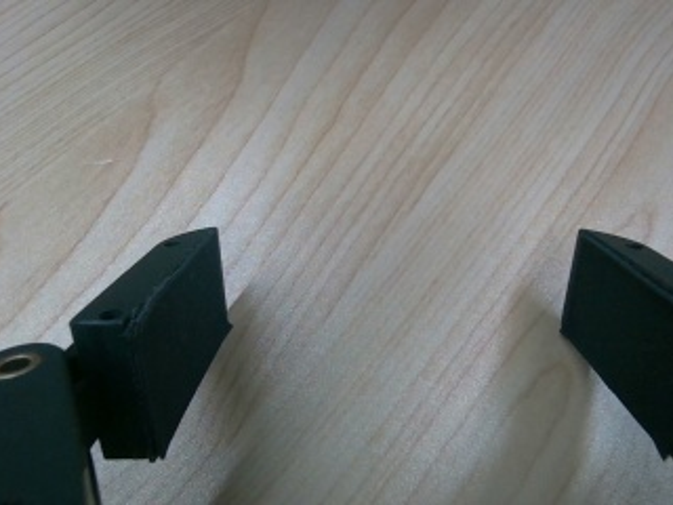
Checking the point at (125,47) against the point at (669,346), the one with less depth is the point at (669,346).
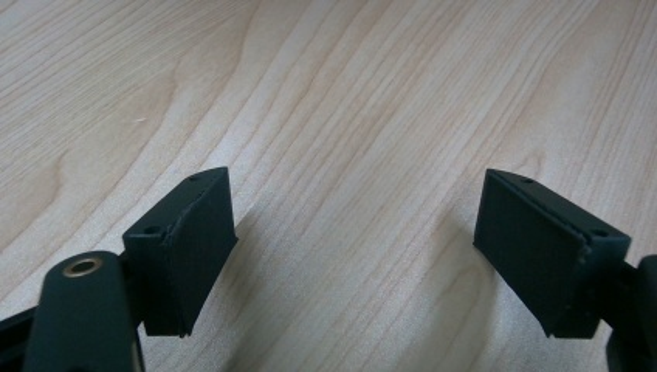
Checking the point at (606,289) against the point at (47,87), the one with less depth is the point at (606,289).
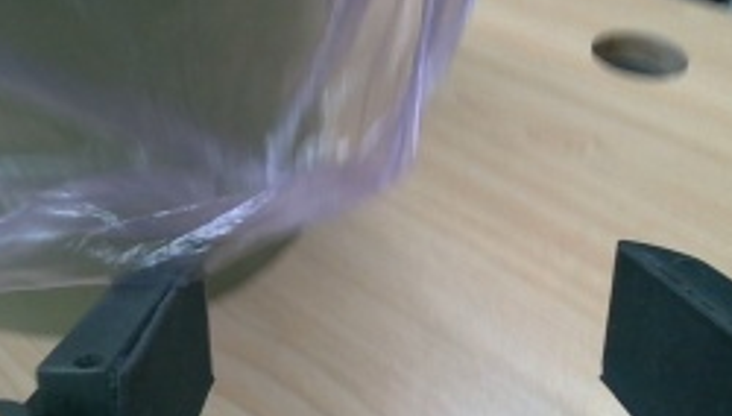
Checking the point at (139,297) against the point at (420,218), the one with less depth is the point at (139,297).
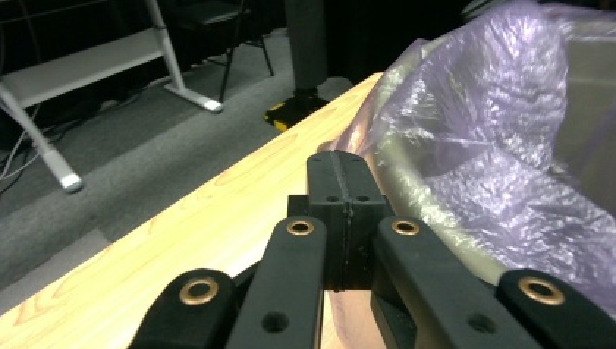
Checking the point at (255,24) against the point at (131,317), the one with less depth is the point at (131,317).
